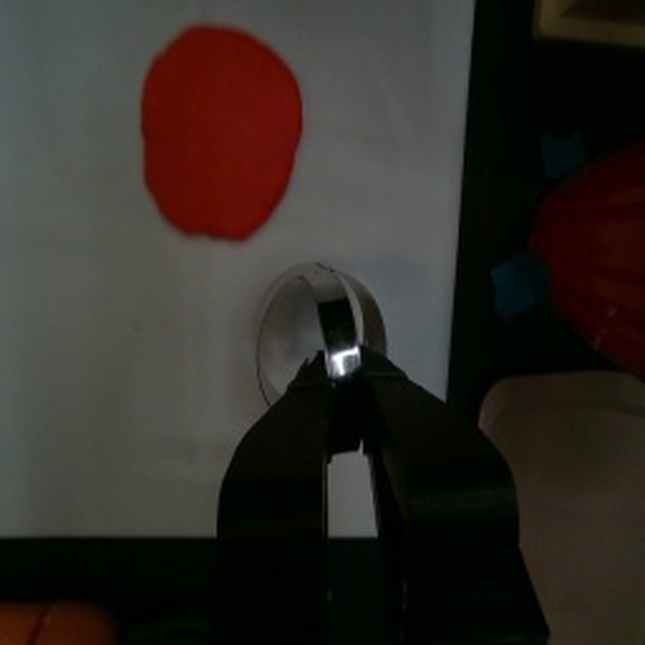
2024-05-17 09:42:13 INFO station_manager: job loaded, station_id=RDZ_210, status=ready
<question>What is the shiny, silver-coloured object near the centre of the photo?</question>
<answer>It is a metal ring that resembles a round cutter.</answer>
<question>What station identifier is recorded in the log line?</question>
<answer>RDZ_210</answer>
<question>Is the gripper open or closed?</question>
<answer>Closed on an object</answer>
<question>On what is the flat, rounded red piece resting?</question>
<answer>On a white, flat surface</answer>
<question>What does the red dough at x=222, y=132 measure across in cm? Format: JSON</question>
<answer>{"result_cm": 8.0}</answer>
